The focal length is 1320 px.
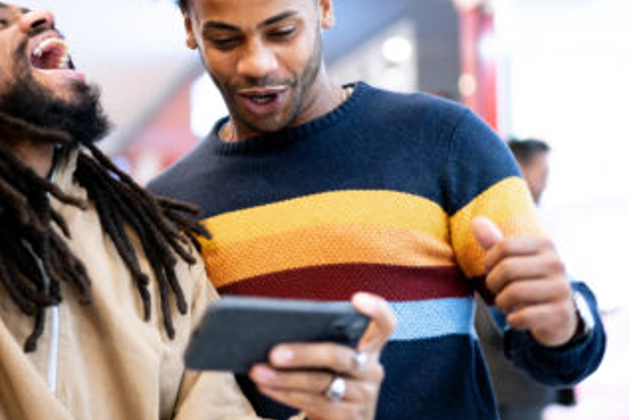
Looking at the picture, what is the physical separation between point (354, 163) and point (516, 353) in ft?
1.04

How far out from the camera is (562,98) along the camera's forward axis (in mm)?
6375

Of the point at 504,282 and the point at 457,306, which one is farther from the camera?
the point at 457,306

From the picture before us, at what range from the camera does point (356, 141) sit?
5.67 ft

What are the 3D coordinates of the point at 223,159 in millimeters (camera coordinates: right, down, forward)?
(-125, -69, 1802)

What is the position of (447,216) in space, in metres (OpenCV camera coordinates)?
(0.17, 0.01, 1.69)

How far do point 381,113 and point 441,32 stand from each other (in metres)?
4.75

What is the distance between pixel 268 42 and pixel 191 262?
0.96 ft

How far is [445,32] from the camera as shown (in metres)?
6.37

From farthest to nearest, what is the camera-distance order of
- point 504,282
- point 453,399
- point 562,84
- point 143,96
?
point 143,96 → point 562,84 → point 453,399 → point 504,282

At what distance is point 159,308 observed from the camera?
5.18ft

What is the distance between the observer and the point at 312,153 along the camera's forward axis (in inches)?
68.0

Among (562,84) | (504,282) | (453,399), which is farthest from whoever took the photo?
(562,84)

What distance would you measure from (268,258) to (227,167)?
0.17 metres

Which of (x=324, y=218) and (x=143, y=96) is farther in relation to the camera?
(x=143, y=96)

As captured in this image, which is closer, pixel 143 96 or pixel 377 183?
pixel 377 183

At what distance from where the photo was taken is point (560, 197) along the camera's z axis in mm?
6443

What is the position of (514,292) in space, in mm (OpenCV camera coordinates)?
(203, 83, 1369)

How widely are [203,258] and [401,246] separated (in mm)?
269

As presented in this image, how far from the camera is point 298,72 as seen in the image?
5.42 ft

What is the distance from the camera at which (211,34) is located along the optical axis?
1.66 metres

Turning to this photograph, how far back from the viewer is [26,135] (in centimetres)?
155

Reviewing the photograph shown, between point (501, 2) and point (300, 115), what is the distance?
4259 mm
